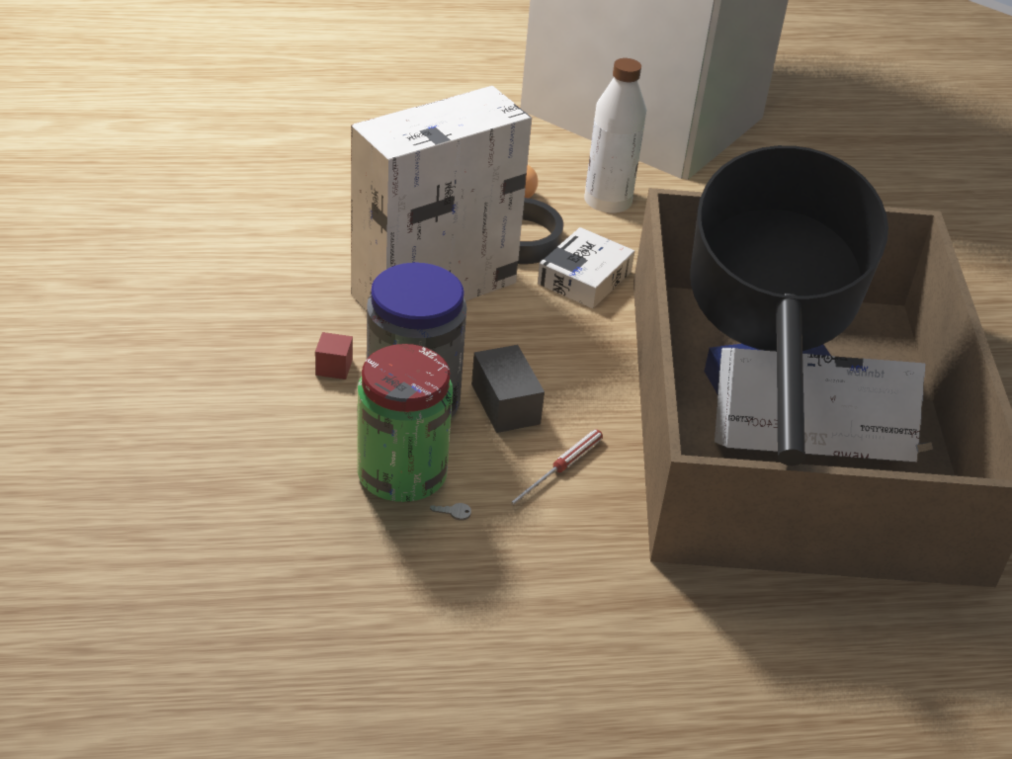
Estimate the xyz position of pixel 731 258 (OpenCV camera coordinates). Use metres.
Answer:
(0.217, -0.116, 1.352)

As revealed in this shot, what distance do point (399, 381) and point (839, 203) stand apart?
46.7 cm

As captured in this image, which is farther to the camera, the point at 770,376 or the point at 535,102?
the point at 535,102

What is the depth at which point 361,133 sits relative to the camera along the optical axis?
1.313 m

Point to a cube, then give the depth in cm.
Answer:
(333, 355), 133.6 cm

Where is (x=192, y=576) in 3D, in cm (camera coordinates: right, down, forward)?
(-25.8, 16.2, 115.5)

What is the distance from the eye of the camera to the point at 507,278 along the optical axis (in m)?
1.478

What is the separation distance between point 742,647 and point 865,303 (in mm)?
508

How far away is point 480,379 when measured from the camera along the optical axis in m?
1.330

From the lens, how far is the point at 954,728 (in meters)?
1.096

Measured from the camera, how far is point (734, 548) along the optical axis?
46.91 inches

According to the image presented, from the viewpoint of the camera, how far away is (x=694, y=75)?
5.203 feet

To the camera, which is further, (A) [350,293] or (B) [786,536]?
(A) [350,293]

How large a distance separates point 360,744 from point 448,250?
537 millimetres

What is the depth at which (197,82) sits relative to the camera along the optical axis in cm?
175.7

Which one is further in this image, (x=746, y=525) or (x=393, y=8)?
(x=393, y=8)

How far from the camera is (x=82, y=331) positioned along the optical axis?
1379 mm

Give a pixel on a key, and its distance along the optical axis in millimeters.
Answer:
(454, 511), 1229 millimeters

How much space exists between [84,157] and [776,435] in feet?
2.828
